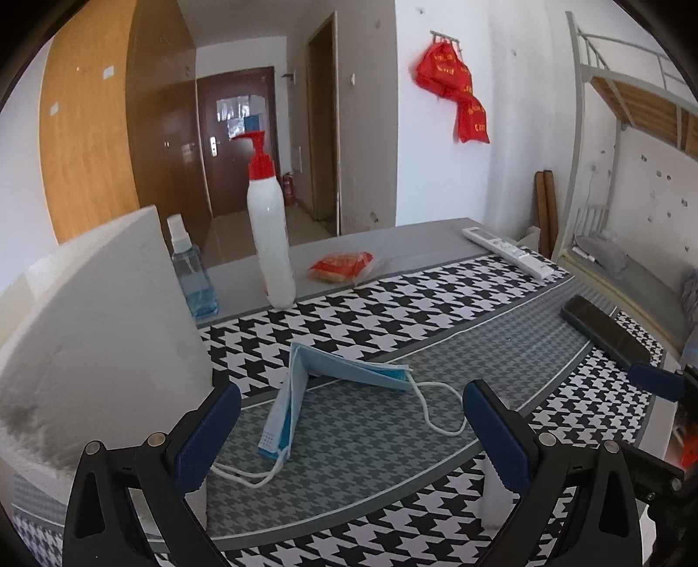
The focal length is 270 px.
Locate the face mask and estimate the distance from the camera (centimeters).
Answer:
(296, 387), 19.2 centimeters

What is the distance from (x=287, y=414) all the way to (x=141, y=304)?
0.118m

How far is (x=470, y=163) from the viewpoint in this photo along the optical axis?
1.343 metres

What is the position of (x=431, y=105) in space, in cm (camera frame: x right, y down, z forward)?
(41.5, -101.9, 106.3)

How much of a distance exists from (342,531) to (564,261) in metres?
1.546

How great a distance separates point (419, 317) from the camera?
0.957ft

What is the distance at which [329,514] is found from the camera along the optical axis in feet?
0.433

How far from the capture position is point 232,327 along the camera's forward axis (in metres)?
0.285

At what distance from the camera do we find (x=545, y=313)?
28.8 centimetres

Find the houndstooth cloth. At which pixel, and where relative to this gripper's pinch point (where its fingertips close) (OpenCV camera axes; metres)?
(392,314), offset (0.047, -0.022, 0.168)

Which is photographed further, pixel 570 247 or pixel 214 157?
pixel 214 157

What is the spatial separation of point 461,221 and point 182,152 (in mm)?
2389

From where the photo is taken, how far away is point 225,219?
312.6 cm

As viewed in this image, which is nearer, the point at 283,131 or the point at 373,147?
the point at 373,147

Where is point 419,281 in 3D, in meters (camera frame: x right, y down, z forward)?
(0.092, -0.029, 0.353)

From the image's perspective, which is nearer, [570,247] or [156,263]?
[156,263]

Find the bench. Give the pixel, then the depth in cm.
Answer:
[436, 244], 45.3 cm

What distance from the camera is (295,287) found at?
1.136ft

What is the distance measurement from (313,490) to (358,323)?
17.8cm

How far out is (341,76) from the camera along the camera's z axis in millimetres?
1386
